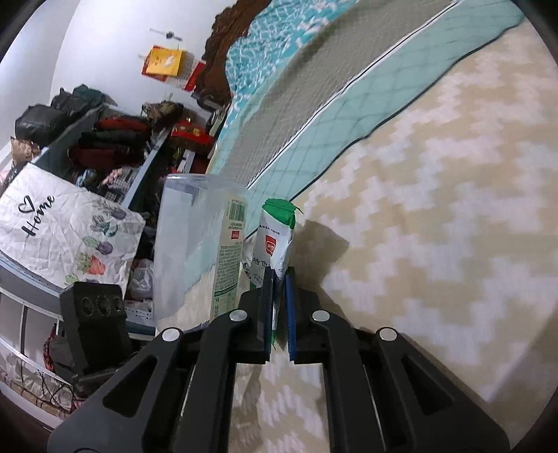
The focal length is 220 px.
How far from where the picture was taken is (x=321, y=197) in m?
0.143

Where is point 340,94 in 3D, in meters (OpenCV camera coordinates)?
(0.059, -0.122, 0.170)

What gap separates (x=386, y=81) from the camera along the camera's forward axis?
122 millimetres

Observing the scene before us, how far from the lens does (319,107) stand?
0.193m

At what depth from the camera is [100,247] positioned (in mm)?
879

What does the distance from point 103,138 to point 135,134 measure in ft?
1.108

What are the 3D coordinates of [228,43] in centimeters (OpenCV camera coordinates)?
(-47.4, -172.8, 146.2)

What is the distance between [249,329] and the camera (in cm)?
7.6

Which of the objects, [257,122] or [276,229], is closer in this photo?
[276,229]

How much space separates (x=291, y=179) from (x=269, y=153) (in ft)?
0.287

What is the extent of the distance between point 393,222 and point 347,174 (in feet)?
0.162

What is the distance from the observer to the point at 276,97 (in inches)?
13.18

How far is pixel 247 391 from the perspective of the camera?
5.11 inches

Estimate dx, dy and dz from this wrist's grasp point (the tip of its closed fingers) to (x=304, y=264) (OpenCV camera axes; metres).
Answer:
(0.016, -0.010, 0.005)

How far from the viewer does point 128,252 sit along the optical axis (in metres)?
0.990

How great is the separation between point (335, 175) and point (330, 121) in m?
0.064

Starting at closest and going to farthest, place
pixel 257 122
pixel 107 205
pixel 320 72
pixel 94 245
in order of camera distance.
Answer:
pixel 320 72 → pixel 257 122 → pixel 94 245 → pixel 107 205

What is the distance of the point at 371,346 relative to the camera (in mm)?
68

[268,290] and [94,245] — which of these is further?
[94,245]

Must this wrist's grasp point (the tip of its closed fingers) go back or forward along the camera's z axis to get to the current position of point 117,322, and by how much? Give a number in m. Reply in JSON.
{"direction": "forward", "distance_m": 0.050}

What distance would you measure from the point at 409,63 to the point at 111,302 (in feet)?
1.223

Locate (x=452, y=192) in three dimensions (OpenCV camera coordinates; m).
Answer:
(0.075, -0.013, 0.068)

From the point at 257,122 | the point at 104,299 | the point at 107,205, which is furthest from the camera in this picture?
the point at 107,205

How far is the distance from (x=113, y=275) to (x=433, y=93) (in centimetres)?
129.0

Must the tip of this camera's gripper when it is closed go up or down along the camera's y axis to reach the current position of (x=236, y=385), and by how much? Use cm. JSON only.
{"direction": "down", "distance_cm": 10.3}

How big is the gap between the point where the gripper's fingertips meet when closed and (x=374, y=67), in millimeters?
196

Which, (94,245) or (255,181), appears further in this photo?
(94,245)
